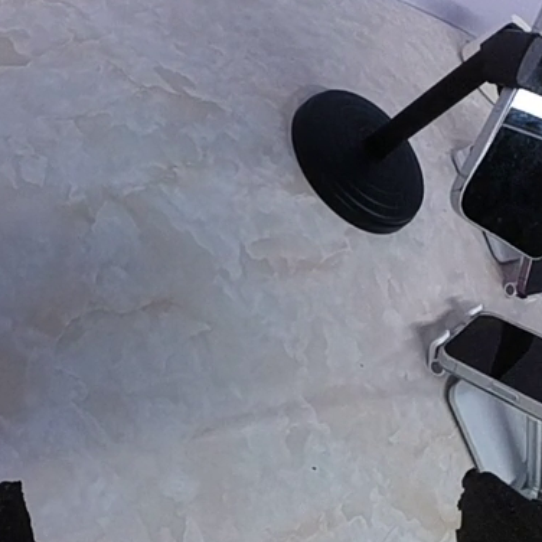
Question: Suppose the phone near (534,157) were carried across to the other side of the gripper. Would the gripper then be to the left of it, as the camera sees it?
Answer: no

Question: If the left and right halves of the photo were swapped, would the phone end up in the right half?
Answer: no

